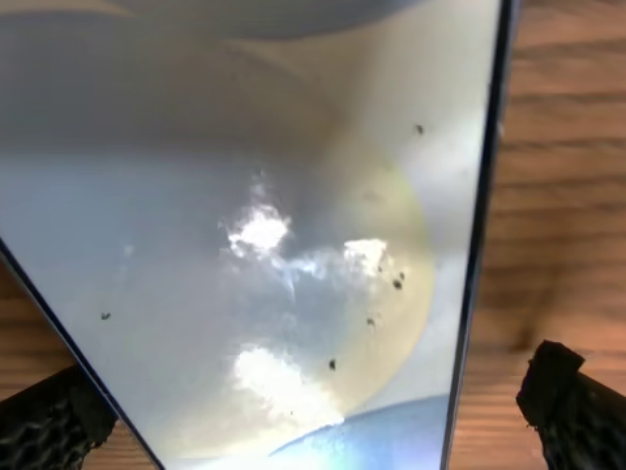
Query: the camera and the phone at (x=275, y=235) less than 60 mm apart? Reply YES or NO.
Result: NO
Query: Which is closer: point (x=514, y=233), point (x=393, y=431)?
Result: point (x=514, y=233)
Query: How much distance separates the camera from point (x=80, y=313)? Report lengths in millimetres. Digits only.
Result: 80
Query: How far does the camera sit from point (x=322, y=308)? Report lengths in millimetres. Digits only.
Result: 81
